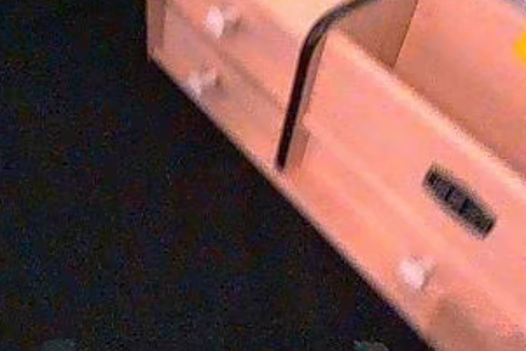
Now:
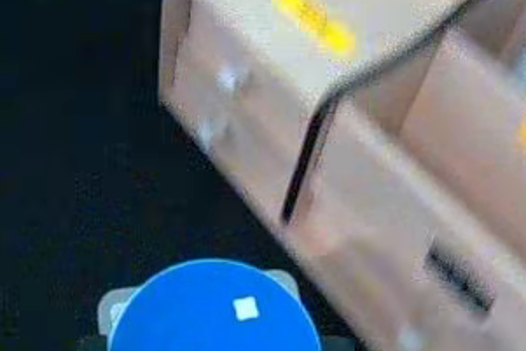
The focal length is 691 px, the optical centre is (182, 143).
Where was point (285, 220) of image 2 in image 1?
[280, 165]
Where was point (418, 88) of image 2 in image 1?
[409, 20]
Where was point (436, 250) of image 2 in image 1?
[434, 174]
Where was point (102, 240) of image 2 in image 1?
[96, 192]
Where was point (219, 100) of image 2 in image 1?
[208, 47]
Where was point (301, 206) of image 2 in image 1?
[295, 148]
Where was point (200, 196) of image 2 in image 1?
[194, 147]
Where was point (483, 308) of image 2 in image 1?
[484, 229]
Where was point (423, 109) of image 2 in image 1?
[416, 42]
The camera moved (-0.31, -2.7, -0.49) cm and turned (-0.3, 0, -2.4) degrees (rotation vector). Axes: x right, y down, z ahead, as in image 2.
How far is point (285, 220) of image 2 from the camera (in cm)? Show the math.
Same point in image 1: (280, 165)
Lens distortion: small
With the camera's turn undone = (280, 165) rotated by (0.3, 0, 2.4) degrees = (279, 165)
Disparity in y = 165 - 220 = -55 px
Pixels from centre = 165 - 143 = 22 px
Depth = (focal length * move down - pixels from centre * move ahead) / disparity = (691 * (-2.7) - 22 * (-0.49)) / (-55) = (-1865.7 - (-10.78)) / (-55) = -1854.92 / (-55) = 33.7 cm
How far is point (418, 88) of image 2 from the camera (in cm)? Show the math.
Same point in image 1: (409, 20)
Lens distortion: small
With the camera's turn undone = (409, 20) rotated by (0.3, 0, 2.4) degrees = (414, 26)
Disparity in y = 26 - 88 = -62 px
Pixels from centre = 26 - 143 = -117 px
Depth = (focal length * move down - pixels from centre * move ahead) / disparity = (691 * (-2.7) - (-117) * (-0.49)) / (-62) = (-1865.7 - 57.33) / (-62) = -1923.03 / (-62) = 31.0 cm
